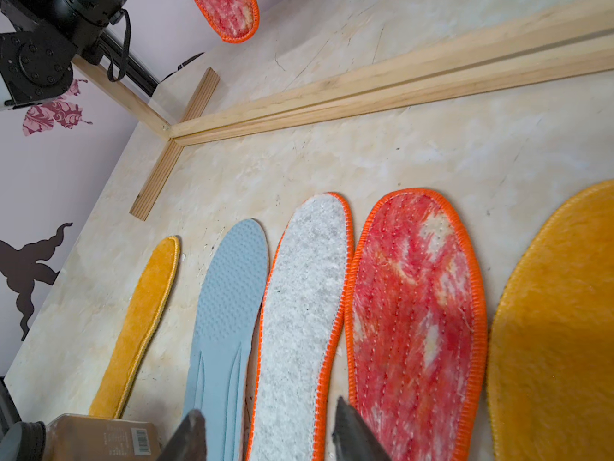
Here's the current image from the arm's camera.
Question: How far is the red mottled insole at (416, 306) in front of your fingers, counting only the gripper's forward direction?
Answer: 0.082 m.

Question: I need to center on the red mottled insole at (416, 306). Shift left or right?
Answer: Right.

